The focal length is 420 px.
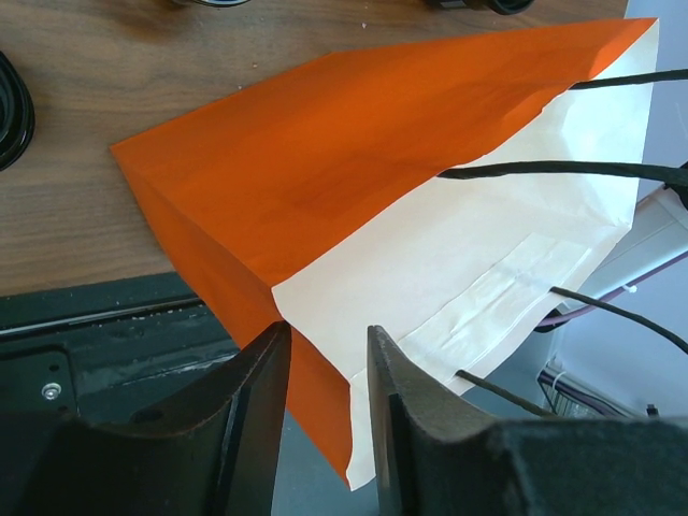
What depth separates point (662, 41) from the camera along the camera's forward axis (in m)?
0.636

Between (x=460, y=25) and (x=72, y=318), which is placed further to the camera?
(x=460, y=25)

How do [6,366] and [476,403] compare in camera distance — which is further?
[476,403]

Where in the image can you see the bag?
[323, 161]

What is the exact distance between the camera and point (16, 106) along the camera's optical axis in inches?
9.49

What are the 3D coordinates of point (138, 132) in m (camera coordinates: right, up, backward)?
(-0.163, 0.099, -0.319)

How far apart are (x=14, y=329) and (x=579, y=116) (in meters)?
0.407

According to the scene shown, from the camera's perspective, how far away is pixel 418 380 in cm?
9.3

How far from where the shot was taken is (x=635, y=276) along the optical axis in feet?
1.273

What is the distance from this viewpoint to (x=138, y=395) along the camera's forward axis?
1.251 ft

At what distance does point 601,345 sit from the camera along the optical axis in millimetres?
778

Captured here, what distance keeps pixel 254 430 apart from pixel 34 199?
0.994 ft

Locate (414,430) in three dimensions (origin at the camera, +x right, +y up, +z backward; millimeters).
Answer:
(9, -24, -60)

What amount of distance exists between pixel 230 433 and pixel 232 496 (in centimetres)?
1.1

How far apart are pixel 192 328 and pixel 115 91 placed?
210mm

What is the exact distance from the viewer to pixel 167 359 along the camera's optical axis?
1.276 ft

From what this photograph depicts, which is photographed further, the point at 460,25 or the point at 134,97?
the point at 460,25

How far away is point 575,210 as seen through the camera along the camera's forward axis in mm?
241
